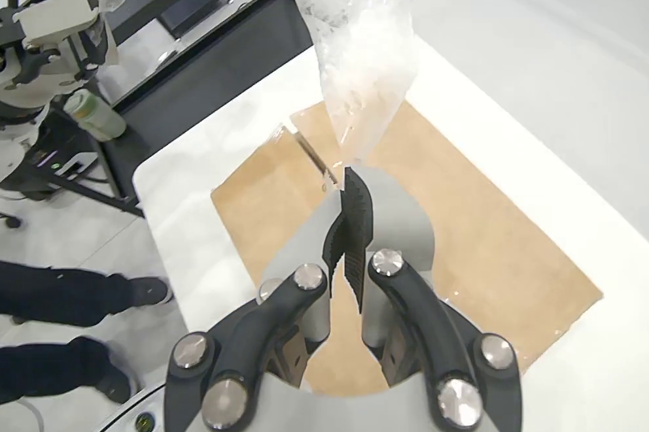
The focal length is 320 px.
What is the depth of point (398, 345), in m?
0.082
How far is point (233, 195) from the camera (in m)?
0.341
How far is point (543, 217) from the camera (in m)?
0.424
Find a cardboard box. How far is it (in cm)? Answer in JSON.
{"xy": [499, 268], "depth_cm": 25.6}
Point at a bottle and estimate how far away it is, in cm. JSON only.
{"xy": [92, 113], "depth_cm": 81.3}
